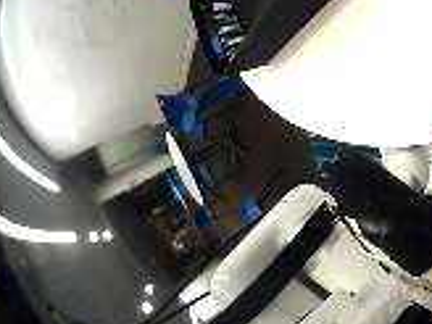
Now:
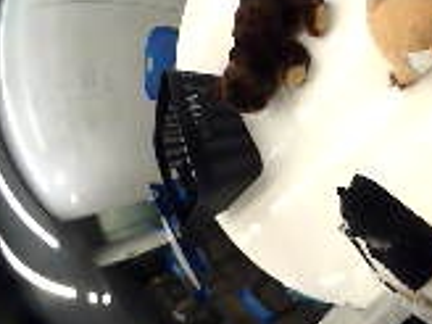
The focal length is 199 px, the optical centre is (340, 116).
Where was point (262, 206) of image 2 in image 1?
[322, 40]
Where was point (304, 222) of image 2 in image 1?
[385, 35]
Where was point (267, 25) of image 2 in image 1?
out of view
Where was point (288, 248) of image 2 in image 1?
[352, 80]
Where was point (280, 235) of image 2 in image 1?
[345, 65]
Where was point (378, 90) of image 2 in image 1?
out of view
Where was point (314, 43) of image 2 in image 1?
out of view
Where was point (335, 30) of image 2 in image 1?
out of view
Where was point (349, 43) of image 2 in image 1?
out of view
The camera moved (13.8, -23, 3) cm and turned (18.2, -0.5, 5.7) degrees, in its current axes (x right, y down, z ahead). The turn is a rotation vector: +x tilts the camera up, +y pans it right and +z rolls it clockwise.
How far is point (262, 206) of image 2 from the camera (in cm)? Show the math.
Same point in image 1: (322, 40)
Lens distortion: too large to triangulate
Depth by eye ≈ 39.6 cm
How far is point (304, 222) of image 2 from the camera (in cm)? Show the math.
Same point in image 1: (385, 35)
Lens distortion: too large to triangulate
Depth by eye ≈ 33.0 cm
